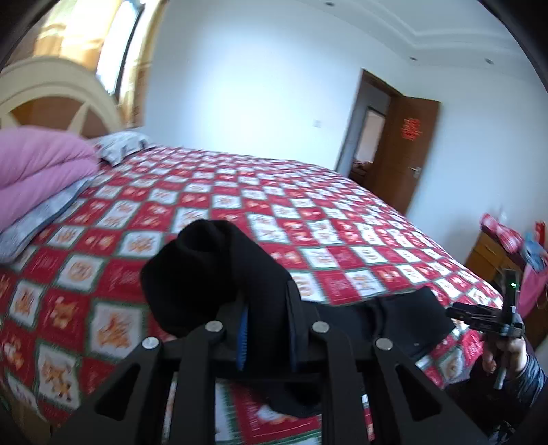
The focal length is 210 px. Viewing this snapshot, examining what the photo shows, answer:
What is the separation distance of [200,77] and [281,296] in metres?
2.482

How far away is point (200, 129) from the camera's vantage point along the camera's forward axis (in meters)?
2.050

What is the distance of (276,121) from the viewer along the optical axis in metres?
2.205

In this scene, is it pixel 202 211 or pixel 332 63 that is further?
pixel 332 63

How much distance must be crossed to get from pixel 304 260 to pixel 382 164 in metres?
3.071

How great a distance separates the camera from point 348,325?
27.3cm

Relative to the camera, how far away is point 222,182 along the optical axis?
0.777 m

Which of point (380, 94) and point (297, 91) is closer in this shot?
point (297, 91)

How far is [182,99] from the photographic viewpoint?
1.808 meters

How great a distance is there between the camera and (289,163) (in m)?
1.599

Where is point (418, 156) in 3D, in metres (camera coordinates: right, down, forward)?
(1.980, -1.015, 2.098)

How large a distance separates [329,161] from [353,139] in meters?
2.077

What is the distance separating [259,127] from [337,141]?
3.501 ft

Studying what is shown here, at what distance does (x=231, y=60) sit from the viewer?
169.7 cm

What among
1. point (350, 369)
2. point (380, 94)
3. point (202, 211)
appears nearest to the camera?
point (350, 369)

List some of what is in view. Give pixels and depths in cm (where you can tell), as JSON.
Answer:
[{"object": "headboard", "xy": [58, 89]}, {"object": "pink quilt", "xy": [37, 168]}, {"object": "red checked bedspread", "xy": [239, 191], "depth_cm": 71.1}, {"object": "open brown door", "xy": [407, 150], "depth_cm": 225.9}]

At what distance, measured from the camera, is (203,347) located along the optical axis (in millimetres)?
63

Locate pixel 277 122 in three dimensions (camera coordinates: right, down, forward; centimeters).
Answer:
(11.3, -130.4, 221.6)
